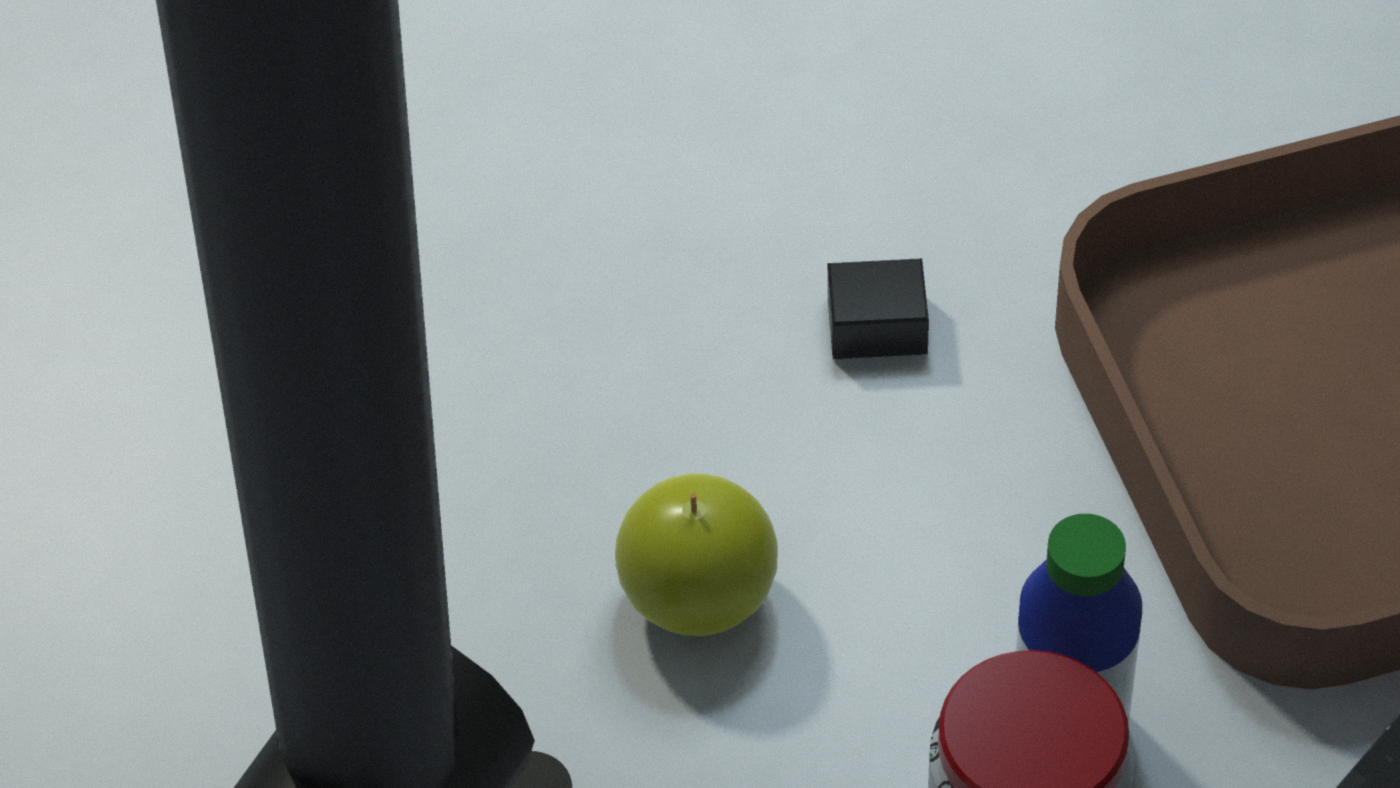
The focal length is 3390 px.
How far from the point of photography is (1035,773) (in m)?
1.267

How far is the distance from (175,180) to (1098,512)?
47.0cm

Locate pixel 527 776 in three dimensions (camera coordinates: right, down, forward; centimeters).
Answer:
(-7.0, 15.5, 137.0)

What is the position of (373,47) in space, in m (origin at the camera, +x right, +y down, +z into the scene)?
(-0.085, -0.090, 0.880)

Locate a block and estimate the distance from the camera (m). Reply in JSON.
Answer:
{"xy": [877, 308], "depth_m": 1.513}

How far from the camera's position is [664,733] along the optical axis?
1410 mm

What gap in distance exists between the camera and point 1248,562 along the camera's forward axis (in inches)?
57.08

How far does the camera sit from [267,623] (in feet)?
3.599

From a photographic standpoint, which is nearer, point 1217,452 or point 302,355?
point 302,355

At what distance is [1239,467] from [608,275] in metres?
0.303

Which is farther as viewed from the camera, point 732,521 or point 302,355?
point 732,521

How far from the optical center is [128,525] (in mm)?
1485

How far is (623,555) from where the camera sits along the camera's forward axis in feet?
4.628

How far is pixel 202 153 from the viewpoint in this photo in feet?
2.971

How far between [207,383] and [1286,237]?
499mm

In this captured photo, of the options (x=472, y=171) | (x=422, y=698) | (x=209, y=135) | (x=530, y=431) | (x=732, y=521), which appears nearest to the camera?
(x=209, y=135)

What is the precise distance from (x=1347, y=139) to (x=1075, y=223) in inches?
5.34

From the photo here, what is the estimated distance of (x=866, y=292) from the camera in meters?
1.519
